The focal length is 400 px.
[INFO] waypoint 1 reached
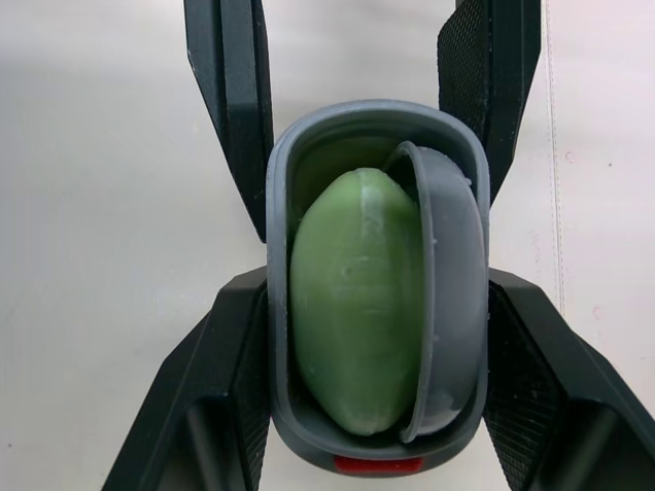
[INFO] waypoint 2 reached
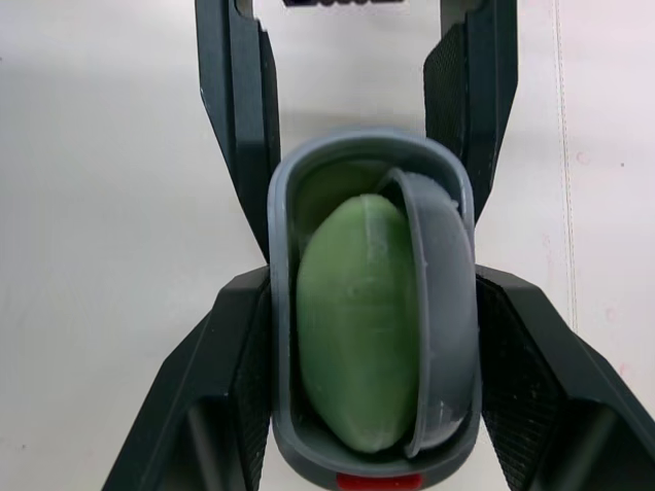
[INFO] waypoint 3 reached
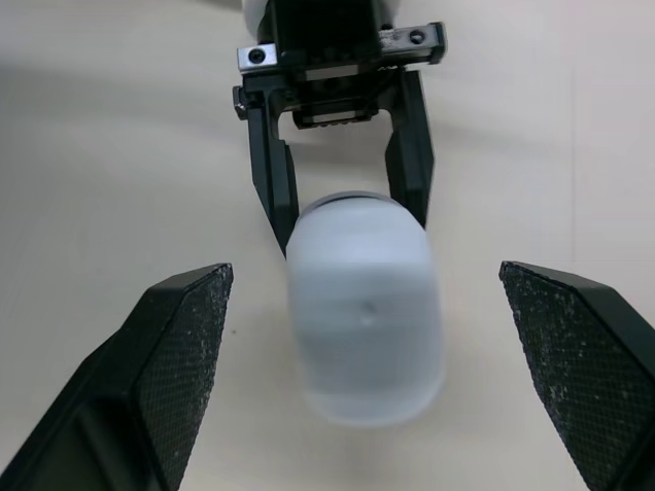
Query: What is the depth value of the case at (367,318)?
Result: 11.7 cm
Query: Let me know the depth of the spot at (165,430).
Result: 6.4 cm
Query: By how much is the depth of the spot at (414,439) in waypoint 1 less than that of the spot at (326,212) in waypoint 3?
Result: 7.4 cm
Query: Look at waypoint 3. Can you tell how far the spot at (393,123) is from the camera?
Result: 17.9 cm
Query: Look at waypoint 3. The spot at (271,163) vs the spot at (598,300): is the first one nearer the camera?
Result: no
